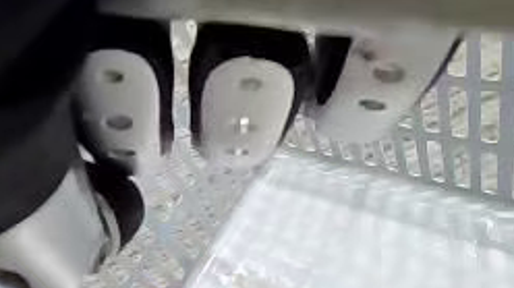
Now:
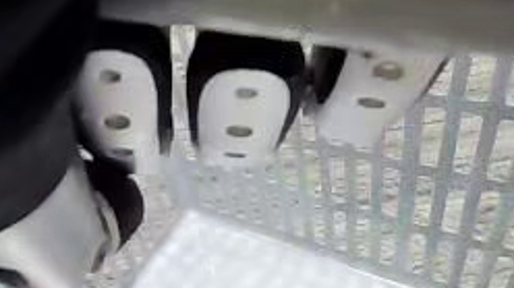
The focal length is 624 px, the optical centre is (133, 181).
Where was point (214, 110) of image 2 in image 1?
on the gripper
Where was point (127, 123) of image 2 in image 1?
on the gripper
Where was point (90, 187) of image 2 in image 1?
on the gripper
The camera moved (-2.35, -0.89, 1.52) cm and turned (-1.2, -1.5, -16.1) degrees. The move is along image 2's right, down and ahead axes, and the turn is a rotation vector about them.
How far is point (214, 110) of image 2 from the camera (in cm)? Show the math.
Match in image 1: it moves with the camera, so can't triangulate
Depth by eye ≈ 10.0 cm
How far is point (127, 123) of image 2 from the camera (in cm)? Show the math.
Match in image 1: it moves with the camera, so can't triangulate
Depth by eye ≈ 9.8 cm
